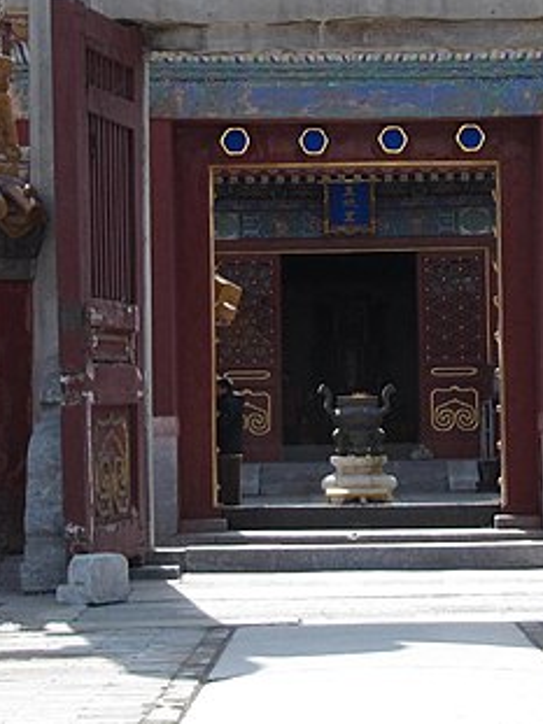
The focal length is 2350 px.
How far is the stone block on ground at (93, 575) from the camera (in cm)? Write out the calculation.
Endpoints: (55, 590), (131, 590)
Real size ≈ 30.1 cm
Size in the image = 131 − 55 = 76 px
Distance = focal length × real size / size in the image = 2350 × 30.1 / 76 = 930.7 cm
